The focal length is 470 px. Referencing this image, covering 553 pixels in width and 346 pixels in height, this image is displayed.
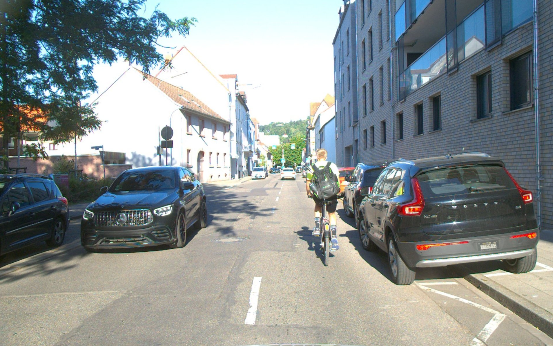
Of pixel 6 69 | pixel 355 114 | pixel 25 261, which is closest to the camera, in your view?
pixel 25 261

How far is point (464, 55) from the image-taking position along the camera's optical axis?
14.1 metres

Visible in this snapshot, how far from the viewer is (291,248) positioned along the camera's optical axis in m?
9.10

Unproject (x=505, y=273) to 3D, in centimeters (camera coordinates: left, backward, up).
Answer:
(-316, -646, -132)

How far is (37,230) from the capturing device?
9.31 meters

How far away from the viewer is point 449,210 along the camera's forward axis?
18.7 ft

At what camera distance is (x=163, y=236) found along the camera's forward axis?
30.1 feet

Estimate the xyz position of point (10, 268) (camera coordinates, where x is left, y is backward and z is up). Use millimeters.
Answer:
(4585, -8120, -1560)

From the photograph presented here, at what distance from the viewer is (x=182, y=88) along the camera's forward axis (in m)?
56.4

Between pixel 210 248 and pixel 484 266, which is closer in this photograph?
pixel 484 266

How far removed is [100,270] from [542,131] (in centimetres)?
897

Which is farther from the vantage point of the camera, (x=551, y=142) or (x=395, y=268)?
(x=551, y=142)

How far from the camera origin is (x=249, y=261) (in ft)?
25.6

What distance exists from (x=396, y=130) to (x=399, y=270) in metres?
17.0

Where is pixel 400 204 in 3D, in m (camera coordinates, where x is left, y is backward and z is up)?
(-1.66, -6.30, -0.40)

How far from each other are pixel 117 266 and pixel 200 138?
133 feet

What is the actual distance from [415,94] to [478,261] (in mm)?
13048

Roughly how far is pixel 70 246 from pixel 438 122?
13100 millimetres

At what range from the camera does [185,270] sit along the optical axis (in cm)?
716

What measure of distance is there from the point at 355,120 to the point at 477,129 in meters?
24.3

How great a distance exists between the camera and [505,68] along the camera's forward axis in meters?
11.4

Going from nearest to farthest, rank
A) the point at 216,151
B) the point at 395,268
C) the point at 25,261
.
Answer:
the point at 395,268, the point at 25,261, the point at 216,151

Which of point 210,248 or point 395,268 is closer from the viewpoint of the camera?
point 395,268
